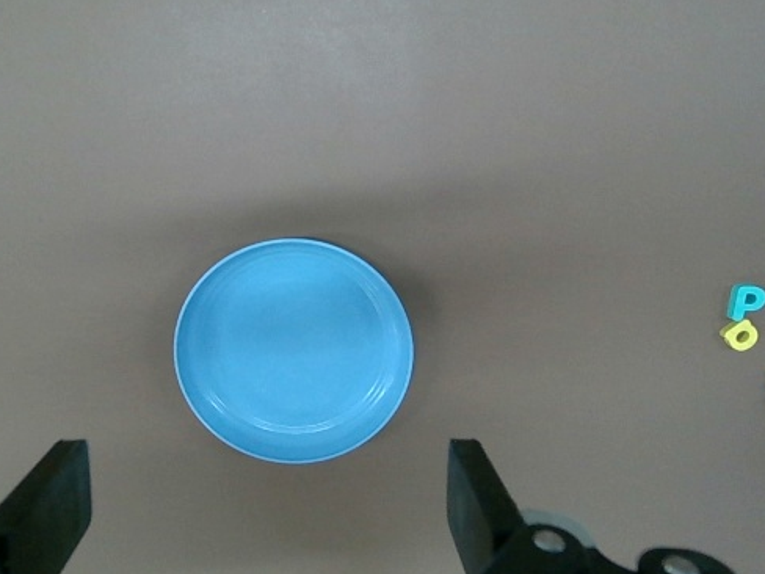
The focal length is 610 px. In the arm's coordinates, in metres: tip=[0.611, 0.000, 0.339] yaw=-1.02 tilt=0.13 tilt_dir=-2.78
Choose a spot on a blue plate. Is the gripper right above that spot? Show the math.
Blue plate: at (292, 348)
Where the gripper would land: (306, 209)
Error right in the picture: about -0.014 m
Error up in the picture: about -0.118 m
Picture right, in the arm's axes = (cos(yaw), sin(yaw)) = (cos(-1.02), sin(-1.02)) = (0.523, -0.852)
Picture up, in the arm's axes = (-sin(yaw), cos(yaw)) = (0.852, 0.523)
Move = error right * picture right + error up * picture up = -0.014 * (0.523, -0.852) + (-0.118) * (0.852, 0.523) = (-0.108, -0.050) m
Target = tip + move = (0.611, 0.000) + (-0.108, -0.050) = (0.503, -0.050) m
Distance to move = sqrt((-0.108)^2 + (-0.050)^2) = 0.119 m
Lined up (within 0.02 m)? 0.119 >= 0.02, so no
